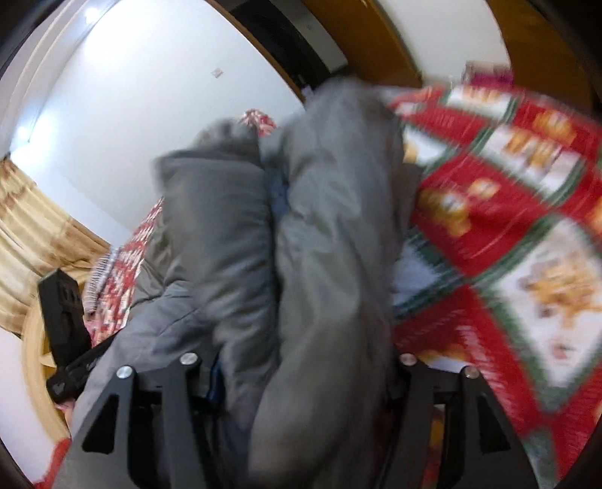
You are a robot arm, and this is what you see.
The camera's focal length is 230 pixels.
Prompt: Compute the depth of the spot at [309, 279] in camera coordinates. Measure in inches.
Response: roughly 3.3 inches

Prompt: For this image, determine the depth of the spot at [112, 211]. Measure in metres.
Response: roughly 2.142 metres

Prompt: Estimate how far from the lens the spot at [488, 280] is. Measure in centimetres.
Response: roughly 9.6 centimetres

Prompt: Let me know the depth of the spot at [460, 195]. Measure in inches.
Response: roughly 5.2 inches

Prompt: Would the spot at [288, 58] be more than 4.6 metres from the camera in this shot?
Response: no

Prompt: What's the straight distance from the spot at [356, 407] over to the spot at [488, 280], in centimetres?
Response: roughly 10.2 centimetres

